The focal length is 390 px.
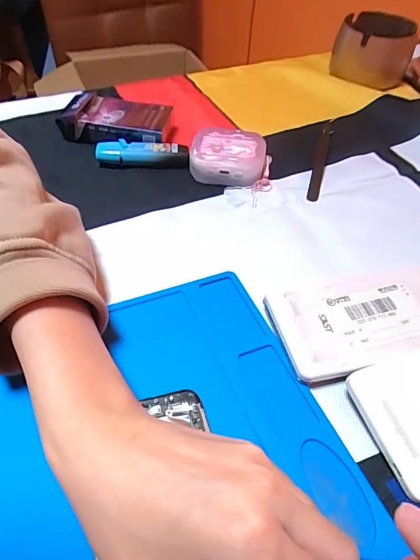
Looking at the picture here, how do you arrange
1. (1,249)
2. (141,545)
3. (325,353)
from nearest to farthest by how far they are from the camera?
1. (141,545)
2. (1,249)
3. (325,353)

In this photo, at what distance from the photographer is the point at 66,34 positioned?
43.58 inches

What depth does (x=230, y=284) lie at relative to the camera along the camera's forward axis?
0.929 feet

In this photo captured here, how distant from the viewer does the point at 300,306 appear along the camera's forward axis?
0.846ft

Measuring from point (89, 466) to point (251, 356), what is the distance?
126mm

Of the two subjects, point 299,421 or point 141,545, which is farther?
point 299,421

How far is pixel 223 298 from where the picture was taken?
0.902ft

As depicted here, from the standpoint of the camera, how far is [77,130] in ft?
1.331

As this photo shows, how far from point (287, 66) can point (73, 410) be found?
503mm

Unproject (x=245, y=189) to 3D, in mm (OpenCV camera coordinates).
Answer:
(31, -73, 365)

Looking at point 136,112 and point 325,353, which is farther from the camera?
point 136,112

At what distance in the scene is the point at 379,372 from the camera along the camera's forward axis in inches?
8.84

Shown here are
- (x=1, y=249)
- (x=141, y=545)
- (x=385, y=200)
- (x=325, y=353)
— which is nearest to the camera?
(x=141, y=545)

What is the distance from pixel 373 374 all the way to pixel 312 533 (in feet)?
0.377

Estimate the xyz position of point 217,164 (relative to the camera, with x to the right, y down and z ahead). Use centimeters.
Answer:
(0.6, -9.3, 36.1)

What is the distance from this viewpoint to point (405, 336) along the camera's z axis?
0.813ft

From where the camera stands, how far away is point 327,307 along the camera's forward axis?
0.850 ft

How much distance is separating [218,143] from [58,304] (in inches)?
8.88

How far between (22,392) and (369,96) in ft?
1.531

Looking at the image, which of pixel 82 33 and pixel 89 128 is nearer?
pixel 89 128

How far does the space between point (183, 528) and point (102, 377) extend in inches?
3.27

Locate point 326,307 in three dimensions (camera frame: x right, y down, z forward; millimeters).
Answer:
(76, 21, 259)

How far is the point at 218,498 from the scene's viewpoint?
12.9cm
